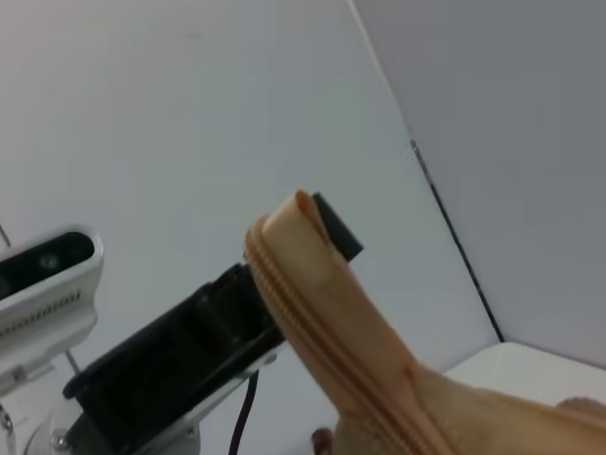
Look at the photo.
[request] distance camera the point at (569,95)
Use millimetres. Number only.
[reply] 588
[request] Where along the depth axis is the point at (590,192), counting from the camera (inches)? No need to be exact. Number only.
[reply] 24
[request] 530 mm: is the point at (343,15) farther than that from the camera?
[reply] Yes
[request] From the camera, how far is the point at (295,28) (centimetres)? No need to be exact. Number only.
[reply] 80
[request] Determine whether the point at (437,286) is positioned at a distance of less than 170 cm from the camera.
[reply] Yes
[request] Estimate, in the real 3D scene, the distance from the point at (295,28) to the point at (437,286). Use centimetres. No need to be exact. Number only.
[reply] 31
